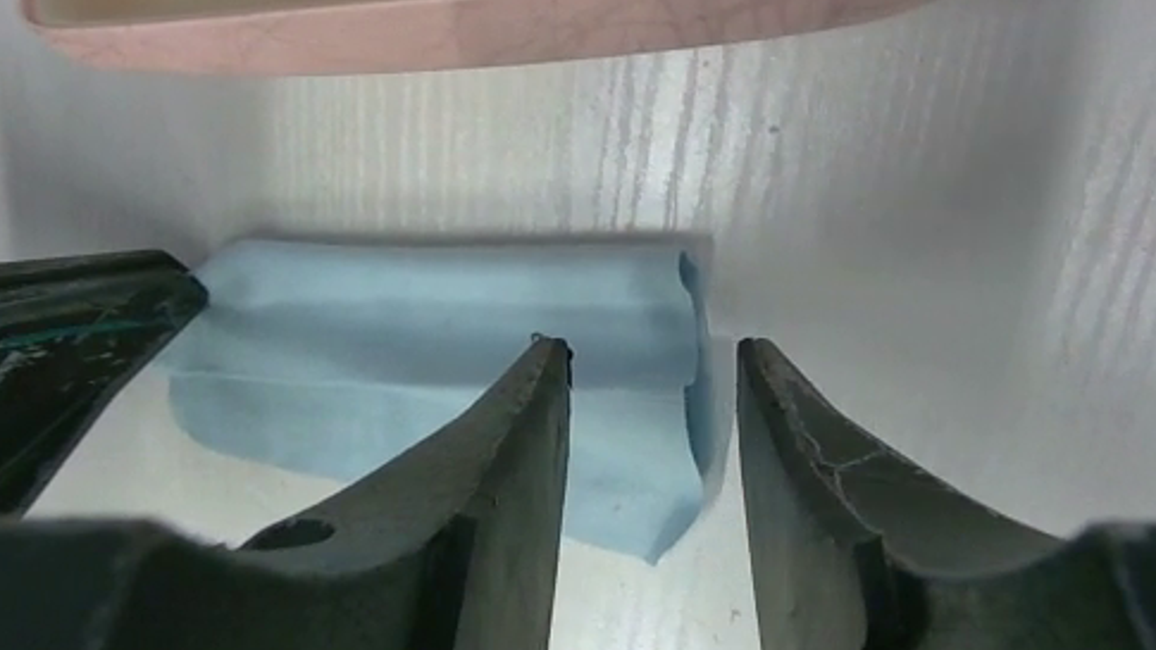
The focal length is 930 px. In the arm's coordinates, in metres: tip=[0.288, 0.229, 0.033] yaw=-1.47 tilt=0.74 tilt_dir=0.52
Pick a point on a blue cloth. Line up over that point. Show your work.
Blue cloth: at (327, 355)
Going straight down, the gripper lands at: (699, 315)
Offset right in the picture ≈ -0.085 m
Offset up in the picture ≈ -0.019 m
Picture right, in the arm's axes = (cos(yaw), sin(yaw)) = (cos(-1.47), sin(-1.47)) = (0.101, -0.995)
Picture up, in the arm's axes = (-sin(yaw), cos(yaw)) = (0.995, 0.101)
Move = offset right × picture right + offset up × picture up = -0.085 × (0.101, -0.995) + (-0.019) × (0.995, 0.101) = (-0.027, 0.083) m
Target = tip + move = (0.288, 0.229) + (-0.027, 0.083) = (0.261, 0.312) m
Length of the move = √((-0.027)² + 0.083²) = 0.087 m
Already lined up (within 0.02 m)? 0.087 ≥ 0.02, so no
